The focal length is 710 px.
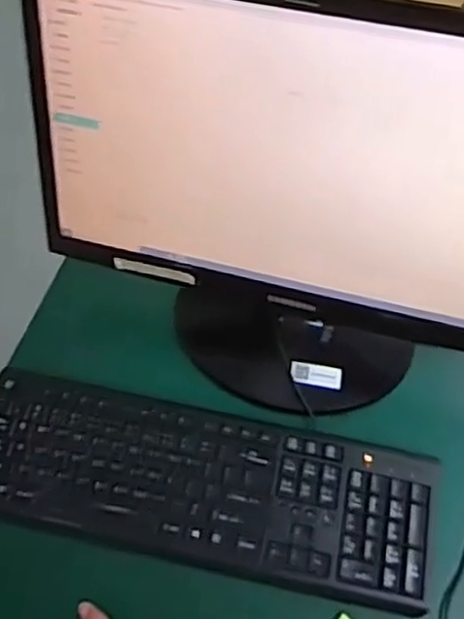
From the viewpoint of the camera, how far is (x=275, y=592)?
0.685 meters

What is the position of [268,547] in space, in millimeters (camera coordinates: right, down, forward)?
(34, 213, 696)

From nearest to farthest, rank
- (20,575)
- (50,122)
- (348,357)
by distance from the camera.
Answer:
(50,122) → (20,575) → (348,357)

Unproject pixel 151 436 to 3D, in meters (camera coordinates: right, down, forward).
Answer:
(-0.080, 0.120, 0.729)

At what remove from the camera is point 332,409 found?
0.757 metres

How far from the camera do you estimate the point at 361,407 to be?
0.763 m

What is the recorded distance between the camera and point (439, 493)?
713 mm

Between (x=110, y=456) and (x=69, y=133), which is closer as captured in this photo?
(x=69, y=133)

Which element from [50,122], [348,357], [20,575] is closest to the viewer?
[50,122]

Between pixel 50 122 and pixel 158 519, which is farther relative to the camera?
pixel 158 519

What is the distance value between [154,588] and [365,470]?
222mm

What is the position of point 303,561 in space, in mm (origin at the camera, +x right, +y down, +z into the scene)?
(64, 223, 690)

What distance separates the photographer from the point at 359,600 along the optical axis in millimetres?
678

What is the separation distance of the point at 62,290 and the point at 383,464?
1.295ft

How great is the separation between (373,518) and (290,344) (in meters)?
0.187

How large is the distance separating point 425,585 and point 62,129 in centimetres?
52.9

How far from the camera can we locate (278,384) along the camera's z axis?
76.3 cm

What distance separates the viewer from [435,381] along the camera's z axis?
78.1cm

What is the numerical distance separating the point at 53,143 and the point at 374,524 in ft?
1.516

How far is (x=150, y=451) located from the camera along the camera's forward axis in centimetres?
72.4

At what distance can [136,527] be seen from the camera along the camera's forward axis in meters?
0.703

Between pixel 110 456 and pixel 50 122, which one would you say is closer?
pixel 50 122

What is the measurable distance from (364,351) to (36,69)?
0.447 metres
